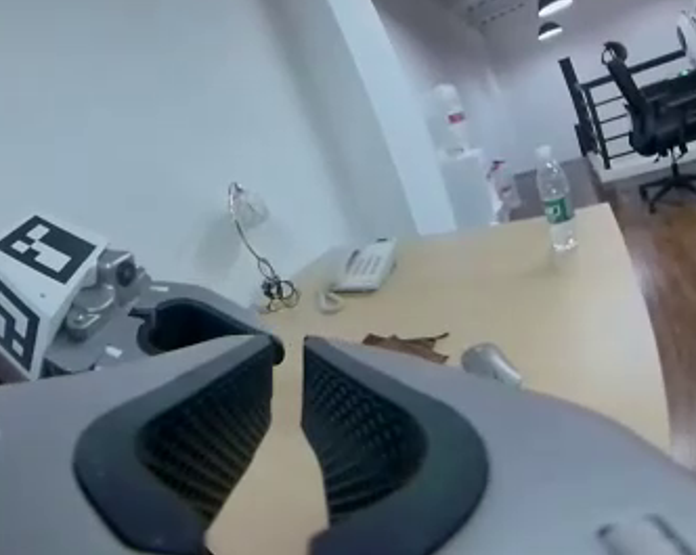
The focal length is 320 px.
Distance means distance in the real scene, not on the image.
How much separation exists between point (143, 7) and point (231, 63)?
39.5cm

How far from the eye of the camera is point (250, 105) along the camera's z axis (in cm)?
104.1

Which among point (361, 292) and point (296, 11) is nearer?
point (361, 292)

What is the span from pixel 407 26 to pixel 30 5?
2.978 metres

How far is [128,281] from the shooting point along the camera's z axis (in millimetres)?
185

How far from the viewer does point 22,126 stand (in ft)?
1.557

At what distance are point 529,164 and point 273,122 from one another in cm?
540.0

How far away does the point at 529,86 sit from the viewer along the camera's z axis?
4461mm

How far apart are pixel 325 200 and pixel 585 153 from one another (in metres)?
4.900

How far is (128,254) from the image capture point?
0.601 ft

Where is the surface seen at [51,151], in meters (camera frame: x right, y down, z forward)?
(-0.752, -0.275, 0.547)

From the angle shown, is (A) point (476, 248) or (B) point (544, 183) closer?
(B) point (544, 183)

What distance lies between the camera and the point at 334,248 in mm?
1359

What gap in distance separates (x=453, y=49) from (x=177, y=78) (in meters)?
3.922

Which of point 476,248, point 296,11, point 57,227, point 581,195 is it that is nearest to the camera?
point 57,227

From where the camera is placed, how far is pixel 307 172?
50.05 inches

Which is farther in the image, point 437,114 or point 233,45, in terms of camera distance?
point 437,114

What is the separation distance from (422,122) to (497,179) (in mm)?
1363

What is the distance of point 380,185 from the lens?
4.653 ft

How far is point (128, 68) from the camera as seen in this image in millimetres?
671

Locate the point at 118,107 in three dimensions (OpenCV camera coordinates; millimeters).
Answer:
(-660, -460, 668)

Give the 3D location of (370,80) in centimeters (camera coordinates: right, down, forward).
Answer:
(12.7, -87.6, 125.5)

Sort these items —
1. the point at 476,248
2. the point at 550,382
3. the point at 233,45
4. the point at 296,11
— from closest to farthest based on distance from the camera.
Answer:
the point at 550,382 → the point at 476,248 → the point at 233,45 → the point at 296,11
